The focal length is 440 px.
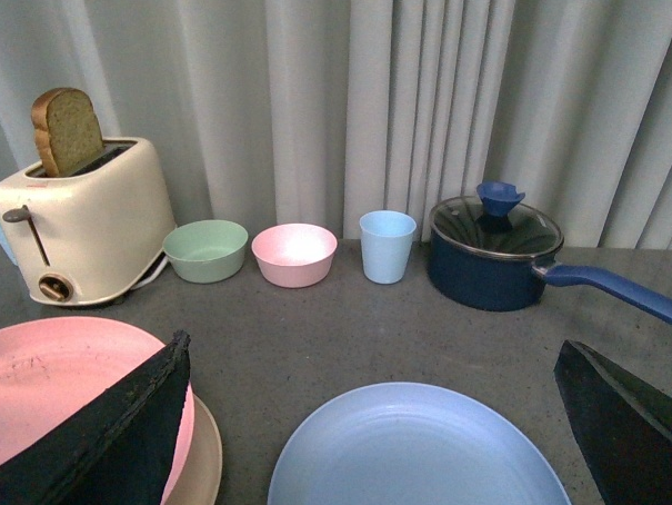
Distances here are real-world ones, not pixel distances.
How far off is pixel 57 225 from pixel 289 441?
34.2cm

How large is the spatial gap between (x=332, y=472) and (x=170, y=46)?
22.03 inches

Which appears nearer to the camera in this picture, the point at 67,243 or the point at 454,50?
the point at 67,243

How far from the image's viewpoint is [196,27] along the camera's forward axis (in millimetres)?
545

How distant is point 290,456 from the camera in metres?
0.35

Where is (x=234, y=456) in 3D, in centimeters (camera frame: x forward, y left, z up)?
(37.5, 8.6, -17.4)

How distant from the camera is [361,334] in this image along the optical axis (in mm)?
512

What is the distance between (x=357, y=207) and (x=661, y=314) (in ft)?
1.29

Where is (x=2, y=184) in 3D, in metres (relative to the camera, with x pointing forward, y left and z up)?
(0.484, 0.370, 0.076)

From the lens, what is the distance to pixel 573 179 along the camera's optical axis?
65.2 cm

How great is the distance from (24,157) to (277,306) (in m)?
0.45

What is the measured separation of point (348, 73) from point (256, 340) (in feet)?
1.20

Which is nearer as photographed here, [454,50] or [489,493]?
[489,493]

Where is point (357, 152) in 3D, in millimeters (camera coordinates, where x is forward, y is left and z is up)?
(618, -29, 139)

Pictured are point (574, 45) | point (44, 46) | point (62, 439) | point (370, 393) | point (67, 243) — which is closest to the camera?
point (62, 439)

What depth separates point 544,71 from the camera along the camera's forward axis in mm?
563

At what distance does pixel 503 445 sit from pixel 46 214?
506mm

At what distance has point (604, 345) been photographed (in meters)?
0.50

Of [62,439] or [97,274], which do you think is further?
[97,274]

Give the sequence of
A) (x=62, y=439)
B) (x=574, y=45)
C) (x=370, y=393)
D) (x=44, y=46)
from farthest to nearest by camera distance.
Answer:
(x=44, y=46) > (x=574, y=45) > (x=370, y=393) > (x=62, y=439)

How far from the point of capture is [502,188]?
22.08 inches

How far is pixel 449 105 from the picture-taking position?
1.898ft

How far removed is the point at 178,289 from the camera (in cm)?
57.9
